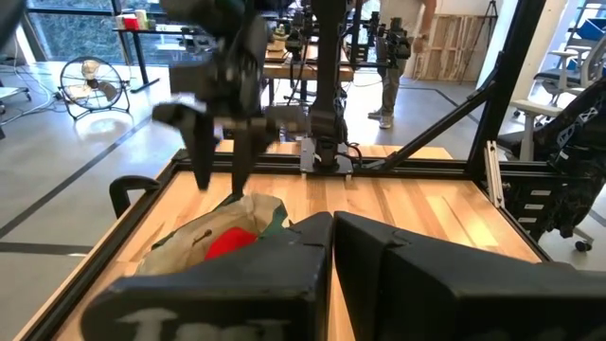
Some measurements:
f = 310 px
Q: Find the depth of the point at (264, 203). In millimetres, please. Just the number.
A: 418
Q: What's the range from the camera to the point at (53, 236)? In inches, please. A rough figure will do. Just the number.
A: 69
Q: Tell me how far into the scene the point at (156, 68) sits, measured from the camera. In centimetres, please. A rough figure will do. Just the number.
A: 470
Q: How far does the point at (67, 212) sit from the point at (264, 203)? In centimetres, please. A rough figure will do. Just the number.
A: 212
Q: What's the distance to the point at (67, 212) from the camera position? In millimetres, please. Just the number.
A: 1943
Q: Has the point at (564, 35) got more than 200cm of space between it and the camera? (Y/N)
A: Y
